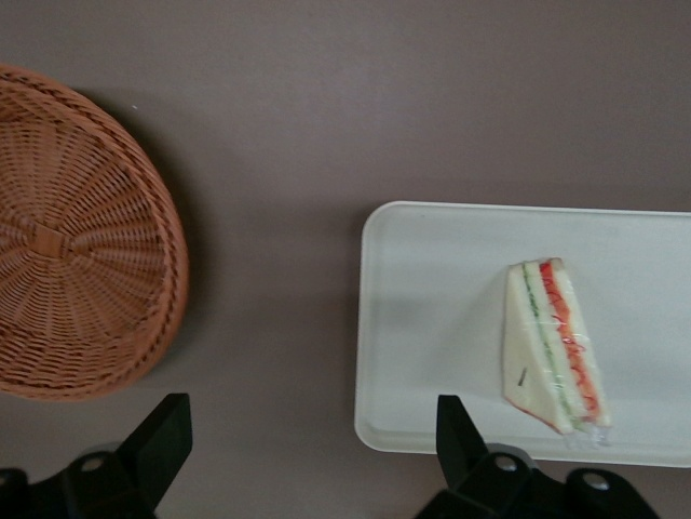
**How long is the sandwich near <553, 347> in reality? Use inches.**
around 5.8 inches

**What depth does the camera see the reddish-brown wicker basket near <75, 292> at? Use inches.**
around 15.9 inches

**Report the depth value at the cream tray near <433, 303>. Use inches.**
around 15.9 inches

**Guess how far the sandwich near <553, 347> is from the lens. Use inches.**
around 13.5 inches

